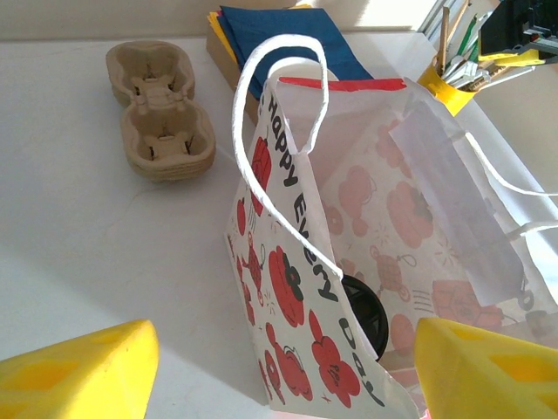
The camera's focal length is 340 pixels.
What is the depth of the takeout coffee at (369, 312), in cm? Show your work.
Real size ≈ 6.6 cm
Endpoints: (352, 277), (386, 346)
Apparent size = √((386 - 352)² + (346 - 277)²) = 77 px
Depth = focal length × real size / apparent size = 340 × 6.6 / 77 = 29.1 cm
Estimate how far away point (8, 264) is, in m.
0.362
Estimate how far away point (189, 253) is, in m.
0.417
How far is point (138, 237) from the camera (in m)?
0.411
